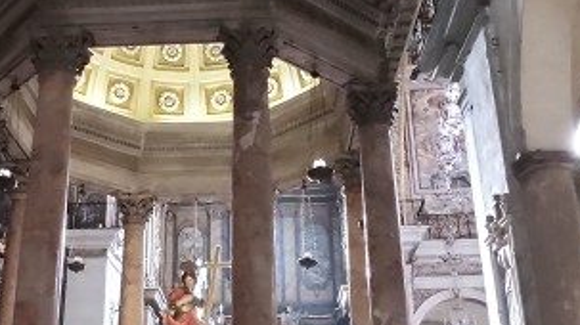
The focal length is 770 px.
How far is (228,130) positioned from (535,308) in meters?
5.41

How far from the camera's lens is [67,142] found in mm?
7204

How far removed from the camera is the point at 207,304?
11326 millimetres

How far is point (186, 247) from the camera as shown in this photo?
28107mm

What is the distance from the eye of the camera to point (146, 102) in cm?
1336

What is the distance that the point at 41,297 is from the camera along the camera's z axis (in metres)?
6.56

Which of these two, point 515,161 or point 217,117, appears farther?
point 217,117

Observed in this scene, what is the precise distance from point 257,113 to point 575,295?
4177 millimetres

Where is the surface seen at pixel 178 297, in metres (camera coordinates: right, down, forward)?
(-1.46, 1.75, 9.91)

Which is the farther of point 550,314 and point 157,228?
point 157,228

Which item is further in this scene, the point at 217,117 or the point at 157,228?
the point at 157,228

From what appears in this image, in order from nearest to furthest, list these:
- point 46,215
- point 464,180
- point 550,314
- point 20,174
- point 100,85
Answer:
point 46,215 < point 550,314 < point 20,174 < point 100,85 < point 464,180

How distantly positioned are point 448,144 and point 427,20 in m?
10.8

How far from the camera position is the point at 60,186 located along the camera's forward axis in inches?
275

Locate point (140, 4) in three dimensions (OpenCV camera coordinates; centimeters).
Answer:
(-150, -158, 760)

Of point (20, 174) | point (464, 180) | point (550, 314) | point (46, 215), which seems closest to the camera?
point (46, 215)

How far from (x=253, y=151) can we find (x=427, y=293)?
1634 centimetres

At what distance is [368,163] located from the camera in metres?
8.37

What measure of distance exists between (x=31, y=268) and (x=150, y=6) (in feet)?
9.27

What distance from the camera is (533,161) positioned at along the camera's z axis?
9.36 m

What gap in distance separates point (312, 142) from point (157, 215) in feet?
54.6

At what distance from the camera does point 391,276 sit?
25.4 ft

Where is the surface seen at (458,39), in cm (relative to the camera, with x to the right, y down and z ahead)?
(232, -174, 1129)
